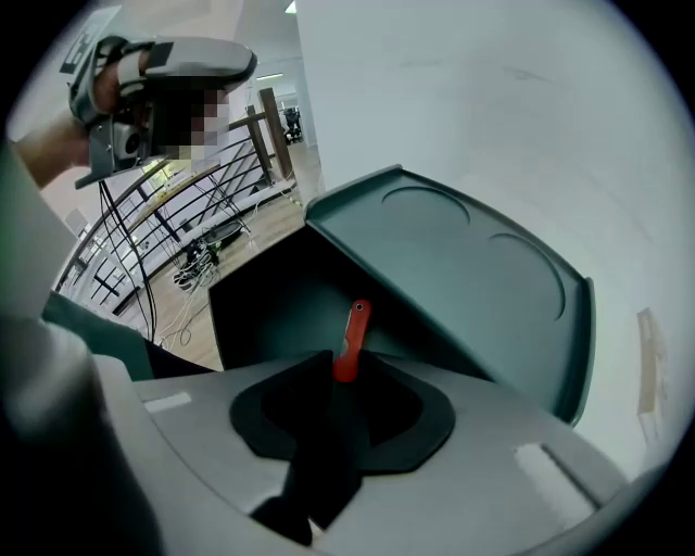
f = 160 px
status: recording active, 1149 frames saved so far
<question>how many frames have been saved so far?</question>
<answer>1149 frames have been saved.</answer>
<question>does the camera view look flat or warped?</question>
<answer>it's warped like a fisheye, with dark rounded corners.</answer>
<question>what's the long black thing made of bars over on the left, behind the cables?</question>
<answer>a metal railing</answer>
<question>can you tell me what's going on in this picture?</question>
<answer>a gripper is reaching toward a red-handled item at an open dark green case, with another hand-held device, a railing and some cables off to the left.</answer>
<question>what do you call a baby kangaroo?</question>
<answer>a joey</answer>
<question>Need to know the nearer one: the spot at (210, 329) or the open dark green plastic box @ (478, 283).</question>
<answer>open dark green plastic box @ (478, 283)</answer>
